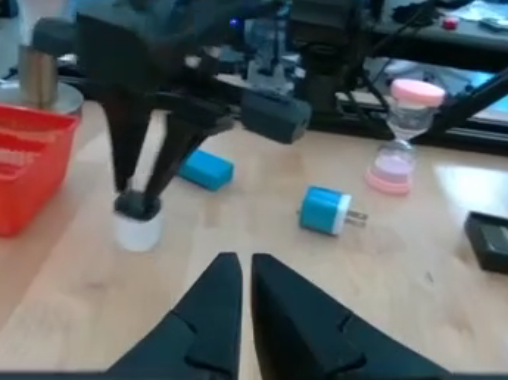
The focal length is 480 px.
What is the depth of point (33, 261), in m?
0.32
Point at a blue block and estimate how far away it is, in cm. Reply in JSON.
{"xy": [205, 171], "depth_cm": 41.7}
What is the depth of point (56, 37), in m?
0.29
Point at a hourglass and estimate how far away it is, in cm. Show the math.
Pixel: (418, 95)
Edges: (384, 192), (421, 81)
Size in the image = √((421 - 384)² + (192 - 81)²) = 117 px
Physical size ≈ 10.4 cm
Distance = focal length · physical size / size in the image = 480 · 10.4 / 117 = 42.7 cm
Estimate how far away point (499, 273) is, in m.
0.35
